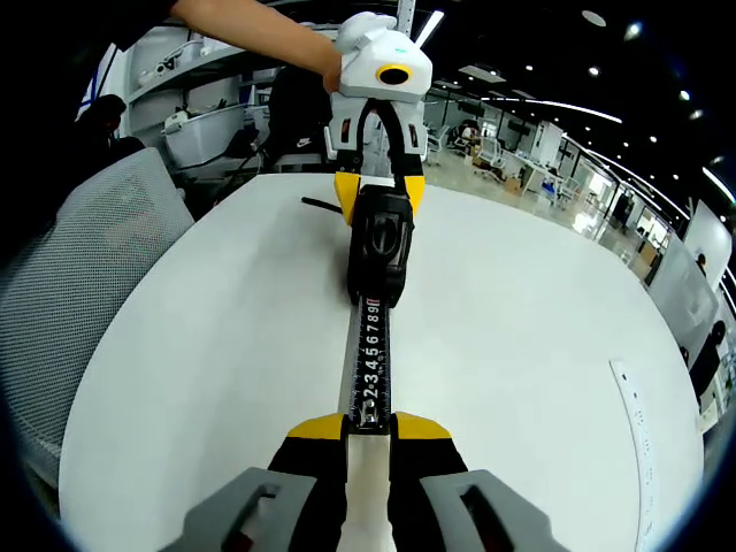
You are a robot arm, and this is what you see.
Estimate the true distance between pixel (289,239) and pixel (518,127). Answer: 624.5 cm.
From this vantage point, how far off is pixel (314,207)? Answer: 34.2 cm.
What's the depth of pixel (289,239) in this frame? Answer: 26.6 cm.
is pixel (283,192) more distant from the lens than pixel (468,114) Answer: No.
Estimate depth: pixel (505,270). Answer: 27.5 cm.
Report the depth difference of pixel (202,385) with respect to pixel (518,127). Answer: -368.3 cm.
